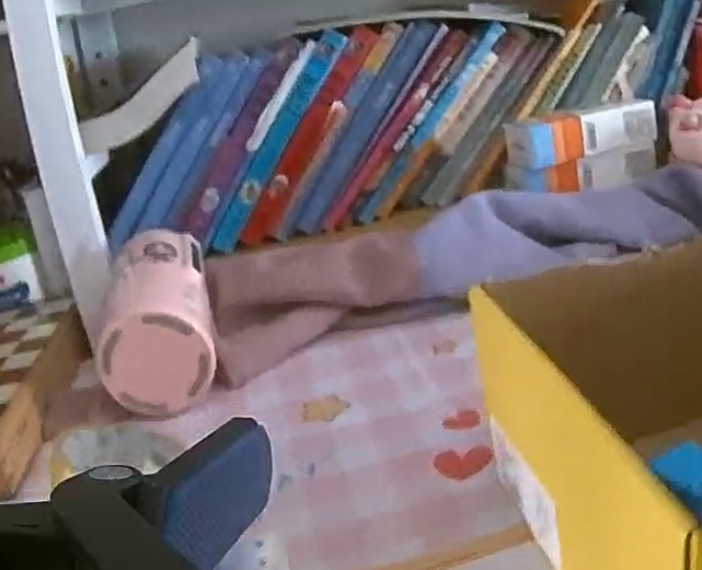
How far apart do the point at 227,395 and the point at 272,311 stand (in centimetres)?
9.4

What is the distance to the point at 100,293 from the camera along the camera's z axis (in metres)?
0.713

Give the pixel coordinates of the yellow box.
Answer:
[605,407]

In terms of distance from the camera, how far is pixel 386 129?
78.6 centimetres

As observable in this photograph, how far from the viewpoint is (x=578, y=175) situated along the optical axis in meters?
0.758

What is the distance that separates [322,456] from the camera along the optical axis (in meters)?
0.508

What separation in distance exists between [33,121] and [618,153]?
54.6cm

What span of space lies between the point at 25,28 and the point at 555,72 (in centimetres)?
50.6

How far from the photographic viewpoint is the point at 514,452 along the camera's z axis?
389 mm

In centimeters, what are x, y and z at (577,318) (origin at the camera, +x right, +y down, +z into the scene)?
(11.7, 1.8, 41.4)

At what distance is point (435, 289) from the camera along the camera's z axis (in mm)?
660

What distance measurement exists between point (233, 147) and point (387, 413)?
345 millimetres

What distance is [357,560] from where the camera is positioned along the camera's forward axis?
1.330 ft

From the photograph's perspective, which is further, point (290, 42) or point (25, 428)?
point (290, 42)

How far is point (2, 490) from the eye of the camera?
512 millimetres

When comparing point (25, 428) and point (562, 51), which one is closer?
point (25, 428)

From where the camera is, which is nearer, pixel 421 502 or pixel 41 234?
pixel 421 502

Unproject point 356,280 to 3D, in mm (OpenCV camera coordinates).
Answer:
(4, -3, 664)
